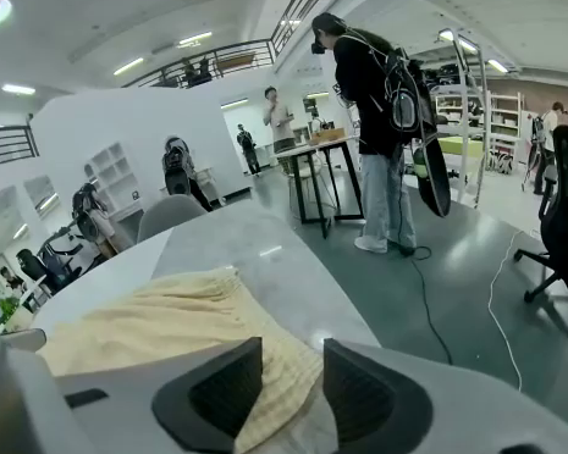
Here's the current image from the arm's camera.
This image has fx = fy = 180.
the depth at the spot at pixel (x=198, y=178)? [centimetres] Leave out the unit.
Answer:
313.6
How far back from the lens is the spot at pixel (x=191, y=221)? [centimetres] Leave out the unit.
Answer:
49.8
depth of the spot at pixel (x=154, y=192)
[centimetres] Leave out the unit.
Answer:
323.9
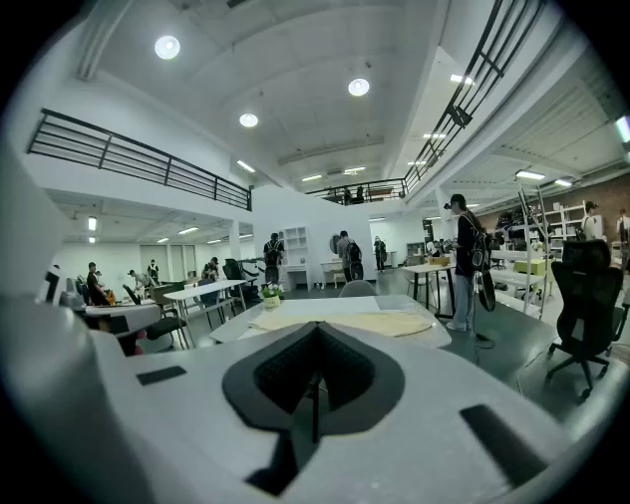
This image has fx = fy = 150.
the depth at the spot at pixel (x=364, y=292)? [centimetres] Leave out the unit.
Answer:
133.0
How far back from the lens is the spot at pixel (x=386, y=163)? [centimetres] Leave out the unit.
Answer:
684.1
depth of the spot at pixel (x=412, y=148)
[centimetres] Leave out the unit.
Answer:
551.1
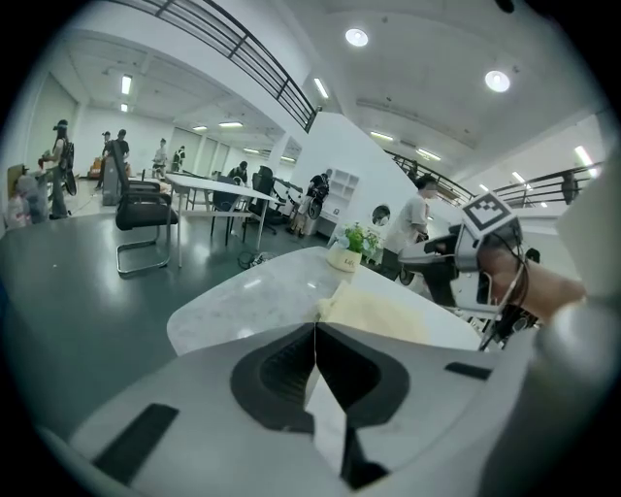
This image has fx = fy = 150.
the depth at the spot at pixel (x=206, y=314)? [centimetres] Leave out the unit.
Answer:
17.7
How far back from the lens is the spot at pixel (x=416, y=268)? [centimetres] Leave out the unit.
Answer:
21.7
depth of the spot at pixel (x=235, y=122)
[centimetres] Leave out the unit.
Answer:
316.4
